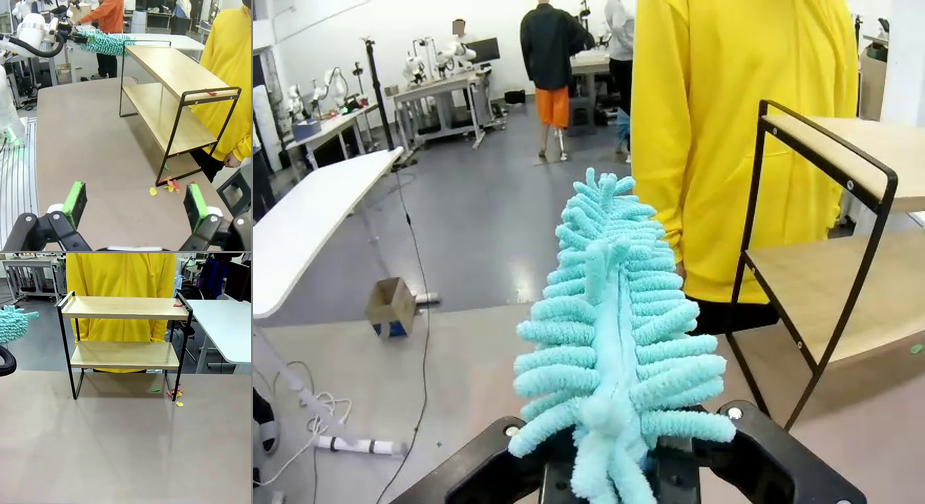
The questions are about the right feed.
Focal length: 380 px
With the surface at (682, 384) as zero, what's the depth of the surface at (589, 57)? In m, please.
3.46 metres more distance.

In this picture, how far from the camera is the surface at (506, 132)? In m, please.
I'd say 4.42 metres.

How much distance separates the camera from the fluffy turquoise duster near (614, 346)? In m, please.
Its depth is about 0.10 metres.

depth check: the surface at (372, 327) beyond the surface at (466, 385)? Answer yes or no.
yes

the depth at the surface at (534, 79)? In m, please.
Roughly 3.08 metres from the viewpoint.

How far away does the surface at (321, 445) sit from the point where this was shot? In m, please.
Looks like 1.25 metres.

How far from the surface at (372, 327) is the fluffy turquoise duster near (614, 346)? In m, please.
My estimate is 2.20 metres.

